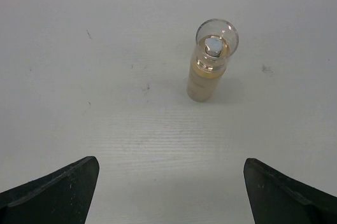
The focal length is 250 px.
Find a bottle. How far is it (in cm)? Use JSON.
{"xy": [210, 66], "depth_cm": 26.1}
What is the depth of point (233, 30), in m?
0.235
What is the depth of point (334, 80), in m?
0.400
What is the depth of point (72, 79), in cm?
39.4
